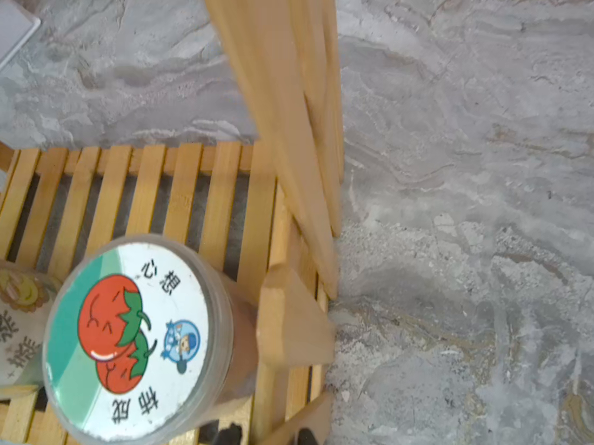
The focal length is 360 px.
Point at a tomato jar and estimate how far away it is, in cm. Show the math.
Position in the image: (150, 338)
Edge pixels: (101, 249), (188, 430)
Size in the image = sqrt((188 - 101)**2 + (430 - 249)**2) = 201 px
True size ~ 8.3 cm
Depth = focal length * true size / size in the image = 360 * 8.3 / 201 = 14.9 cm
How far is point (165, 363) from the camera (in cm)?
14.6
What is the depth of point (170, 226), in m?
0.26
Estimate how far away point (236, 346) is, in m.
0.16
